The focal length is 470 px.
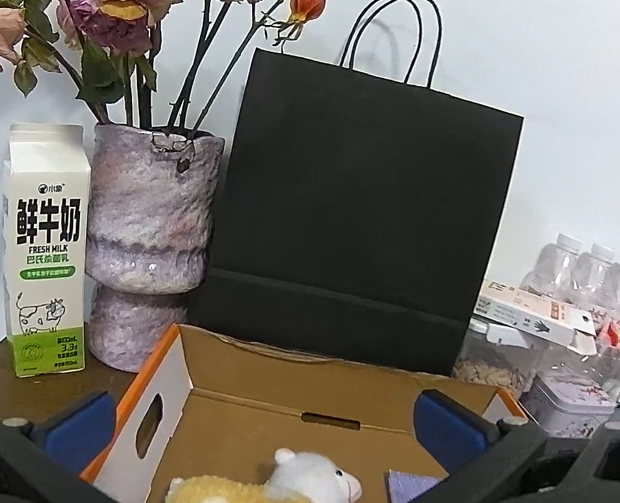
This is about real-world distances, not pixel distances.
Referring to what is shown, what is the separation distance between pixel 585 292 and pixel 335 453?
0.40 meters

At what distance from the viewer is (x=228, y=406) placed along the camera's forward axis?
1.362ft

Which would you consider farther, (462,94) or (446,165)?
(462,94)

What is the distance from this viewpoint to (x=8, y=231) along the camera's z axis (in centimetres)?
32.8

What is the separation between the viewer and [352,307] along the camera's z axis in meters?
0.42

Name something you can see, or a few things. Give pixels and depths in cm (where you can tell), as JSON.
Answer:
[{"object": "purple cloth", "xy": [412, 488]}, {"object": "plush sheep", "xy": [299, 485], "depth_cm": 27.0}, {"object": "open cardboard box", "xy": [318, 388], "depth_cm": 42.3}, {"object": "milk carton", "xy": [46, 250], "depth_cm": 35.4}]

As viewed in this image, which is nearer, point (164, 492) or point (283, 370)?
point (164, 492)

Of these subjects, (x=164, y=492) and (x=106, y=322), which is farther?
(x=106, y=322)

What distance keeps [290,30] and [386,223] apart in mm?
196

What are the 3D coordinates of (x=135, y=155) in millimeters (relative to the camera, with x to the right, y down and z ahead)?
(-145, -82, 367)

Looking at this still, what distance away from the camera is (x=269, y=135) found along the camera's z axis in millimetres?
391

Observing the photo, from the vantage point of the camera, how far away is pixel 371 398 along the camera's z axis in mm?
425

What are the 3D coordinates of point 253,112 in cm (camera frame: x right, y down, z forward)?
(-4.7, -11.9, 38.6)

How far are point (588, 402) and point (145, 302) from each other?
494 mm

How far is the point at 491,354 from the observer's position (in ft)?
1.51

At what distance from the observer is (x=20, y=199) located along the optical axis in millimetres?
326

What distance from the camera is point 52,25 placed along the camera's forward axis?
37.0 cm

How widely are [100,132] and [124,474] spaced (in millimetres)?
286
